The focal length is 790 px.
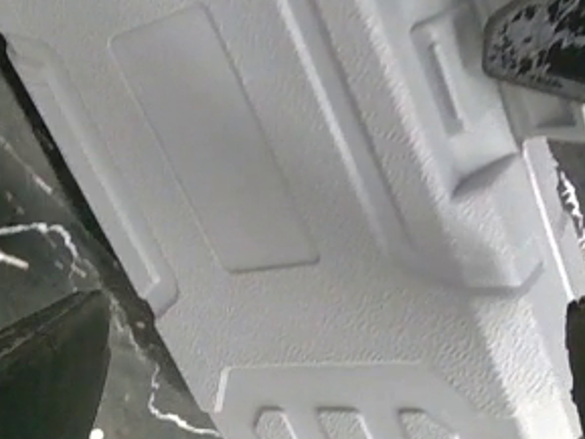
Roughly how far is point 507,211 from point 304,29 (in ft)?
0.180

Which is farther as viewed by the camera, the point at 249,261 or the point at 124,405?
the point at 124,405

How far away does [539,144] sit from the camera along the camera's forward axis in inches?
6.60

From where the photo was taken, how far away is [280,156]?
0.174 m

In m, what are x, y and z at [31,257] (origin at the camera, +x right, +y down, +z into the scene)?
(-0.079, 0.012, 0.245)

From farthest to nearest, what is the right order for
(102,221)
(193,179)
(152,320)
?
(152,320) > (102,221) > (193,179)

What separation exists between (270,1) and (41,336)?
77 millimetres

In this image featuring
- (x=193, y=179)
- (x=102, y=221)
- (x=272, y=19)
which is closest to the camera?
(x=272, y=19)

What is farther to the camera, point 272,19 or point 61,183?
point 61,183

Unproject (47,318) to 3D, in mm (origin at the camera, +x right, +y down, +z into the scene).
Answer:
(-39, 16, 130)

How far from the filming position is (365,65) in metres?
0.151

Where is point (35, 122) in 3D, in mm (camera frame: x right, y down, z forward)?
(-76, -29, 239)

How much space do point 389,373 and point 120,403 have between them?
11.3cm

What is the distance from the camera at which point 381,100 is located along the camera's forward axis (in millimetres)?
153

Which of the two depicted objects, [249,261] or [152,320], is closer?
[249,261]

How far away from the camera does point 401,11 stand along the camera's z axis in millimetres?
146

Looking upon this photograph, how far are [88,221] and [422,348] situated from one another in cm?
12.1

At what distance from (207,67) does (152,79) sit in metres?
0.020

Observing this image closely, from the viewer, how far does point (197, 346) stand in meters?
0.233

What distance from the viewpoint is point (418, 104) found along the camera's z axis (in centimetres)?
15.2

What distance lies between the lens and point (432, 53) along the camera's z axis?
14.9 cm

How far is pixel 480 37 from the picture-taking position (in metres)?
0.153
